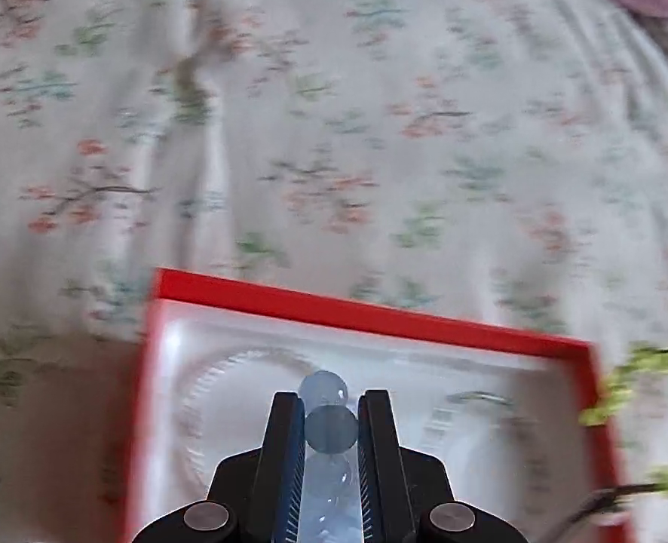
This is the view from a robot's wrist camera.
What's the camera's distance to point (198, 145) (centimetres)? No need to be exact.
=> 26
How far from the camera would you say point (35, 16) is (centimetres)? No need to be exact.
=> 26
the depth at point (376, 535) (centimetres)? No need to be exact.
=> 8
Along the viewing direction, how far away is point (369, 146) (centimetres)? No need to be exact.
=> 31
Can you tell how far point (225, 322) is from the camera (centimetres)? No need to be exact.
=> 18
